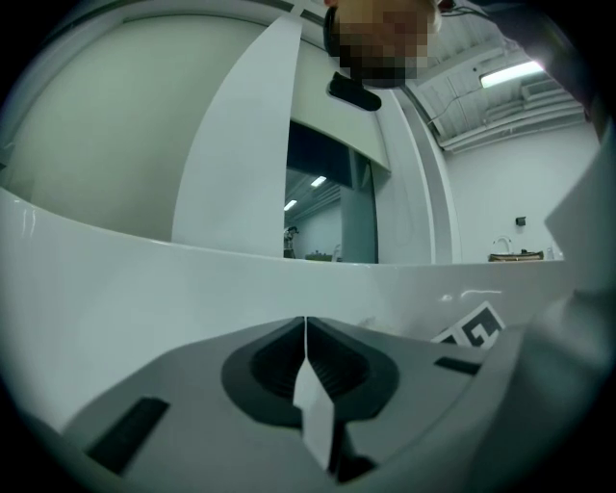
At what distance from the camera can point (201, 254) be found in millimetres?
173

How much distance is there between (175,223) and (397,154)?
119.6 centimetres

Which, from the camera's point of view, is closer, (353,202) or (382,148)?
(382,148)

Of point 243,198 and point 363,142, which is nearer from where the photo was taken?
point 243,198

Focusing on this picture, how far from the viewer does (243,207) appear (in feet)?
0.85

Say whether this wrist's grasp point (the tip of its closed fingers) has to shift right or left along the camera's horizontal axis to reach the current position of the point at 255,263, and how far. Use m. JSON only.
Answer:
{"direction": "left", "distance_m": 0.085}

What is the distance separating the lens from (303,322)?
4.01 inches

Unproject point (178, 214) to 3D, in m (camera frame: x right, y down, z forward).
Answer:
(-0.221, -0.050, 0.197)

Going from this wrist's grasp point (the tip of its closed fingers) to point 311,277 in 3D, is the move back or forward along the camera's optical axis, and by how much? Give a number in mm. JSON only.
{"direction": "forward", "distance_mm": 134}

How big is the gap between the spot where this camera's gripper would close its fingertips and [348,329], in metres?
0.03

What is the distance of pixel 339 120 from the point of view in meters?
0.64

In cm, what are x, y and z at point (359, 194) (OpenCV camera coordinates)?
(41.9, -39.7, 111.5)

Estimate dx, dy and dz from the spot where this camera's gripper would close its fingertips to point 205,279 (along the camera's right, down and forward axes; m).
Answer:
(-0.148, -0.004, 0.062)

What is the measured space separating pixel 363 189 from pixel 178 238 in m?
1.19

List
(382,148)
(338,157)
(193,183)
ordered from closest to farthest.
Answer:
1. (193,183)
2. (382,148)
3. (338,157)

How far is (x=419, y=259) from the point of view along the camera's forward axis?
28.36 inches

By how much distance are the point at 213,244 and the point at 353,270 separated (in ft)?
0.87

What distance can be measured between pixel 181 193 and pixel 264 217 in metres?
0.16

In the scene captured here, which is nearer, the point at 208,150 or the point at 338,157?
the point at 208,150

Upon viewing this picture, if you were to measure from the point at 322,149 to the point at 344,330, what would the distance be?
1.19m

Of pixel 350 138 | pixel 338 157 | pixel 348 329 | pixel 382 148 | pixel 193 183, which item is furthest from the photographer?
pixel 338 157

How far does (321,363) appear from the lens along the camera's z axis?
83mm

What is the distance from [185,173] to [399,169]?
1098mm

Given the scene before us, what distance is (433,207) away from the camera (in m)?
1.31

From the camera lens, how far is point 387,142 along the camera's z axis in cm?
86.8

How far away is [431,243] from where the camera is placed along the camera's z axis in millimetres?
671

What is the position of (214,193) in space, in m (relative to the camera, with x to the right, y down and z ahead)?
(-0.171, -0.092, 0.231)
